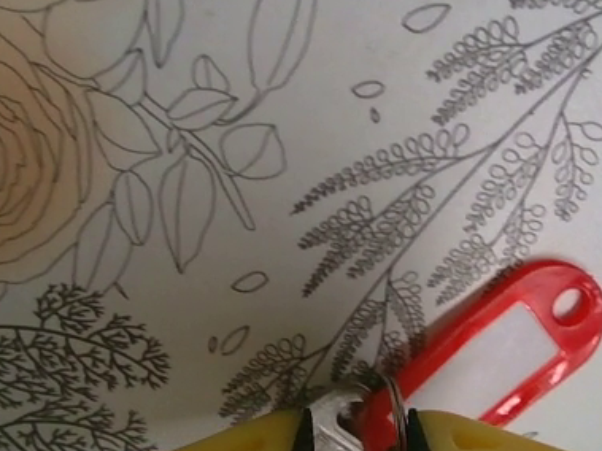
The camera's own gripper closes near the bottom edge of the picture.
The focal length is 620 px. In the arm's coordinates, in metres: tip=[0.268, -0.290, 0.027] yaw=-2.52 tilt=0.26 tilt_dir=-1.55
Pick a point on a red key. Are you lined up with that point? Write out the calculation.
Red key: at (512, 346)
Spot straight below the gripper: (351, 398)
Gap right in the image: about 0.028 m
Gap up in the image: about 0.007 m
Image right, in the arm's axes = (cos(yaw), sin(yaw)) = (cos(-2.52), sin(-2.52)) = (-0.813, -0.582)
Image up, in the arm's axes = (-sin(yaw), cos(yaw)) = (0.582, -0.813)
Move = gap right * image right + gap up * image up = 0.028 * (-0.813, -0.582) + 0.007 * (0.582, -0.813) = (-0.019, -0.022) m
Target = tip + move = (0.268, -0.290) + (-0.019, -0.022) = (0.249, -0.312) m
Distance to move = sqrt((-0.019)^2 + (-0.022)^2) = 0.029 m
Lined up (within 0.02 m)? 0.029 >= 0.02, so no
